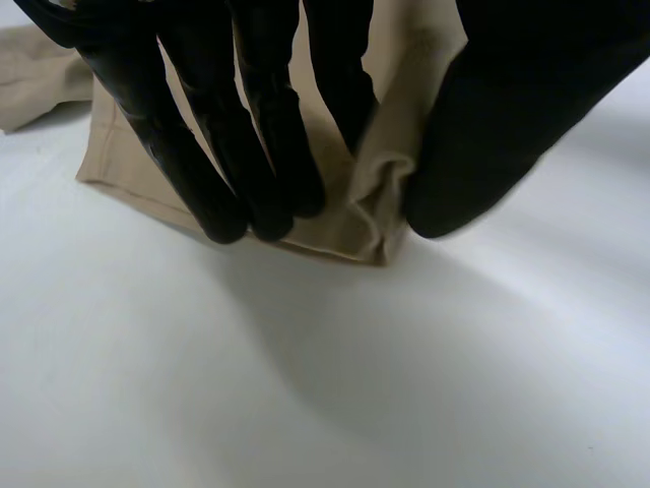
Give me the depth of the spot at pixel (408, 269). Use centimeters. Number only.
17.7
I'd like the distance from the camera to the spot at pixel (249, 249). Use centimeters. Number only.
19.7
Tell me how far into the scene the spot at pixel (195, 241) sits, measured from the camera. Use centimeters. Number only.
20.3
